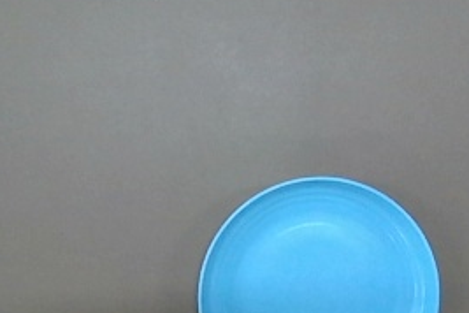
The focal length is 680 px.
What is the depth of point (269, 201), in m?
0.557
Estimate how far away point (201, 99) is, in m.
0.565
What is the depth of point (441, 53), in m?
0.566
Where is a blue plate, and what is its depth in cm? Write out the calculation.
Position in the image: (318, 276)
Opposite edges: (199, 296), (438, 296)
Size in pixels = 438 - 199 = 239 px
Real size ≈ 19.5 cm
Depth = focal length · real size / size in pixels = 680 · 19.5 / 239 = 55.5 cm
